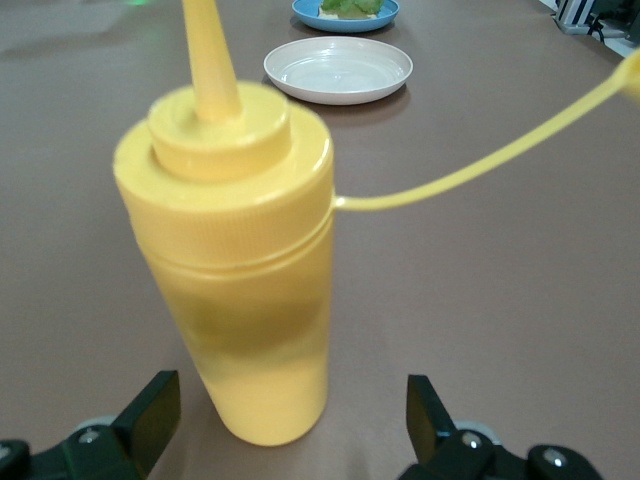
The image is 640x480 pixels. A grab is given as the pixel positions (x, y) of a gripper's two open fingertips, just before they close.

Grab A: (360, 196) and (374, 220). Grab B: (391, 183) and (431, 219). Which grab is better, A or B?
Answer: B

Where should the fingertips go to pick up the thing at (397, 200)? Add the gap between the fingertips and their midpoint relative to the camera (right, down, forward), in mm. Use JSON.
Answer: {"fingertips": [[408, 188], [426, 210]], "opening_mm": 33, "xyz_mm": [83, -37, 339]}

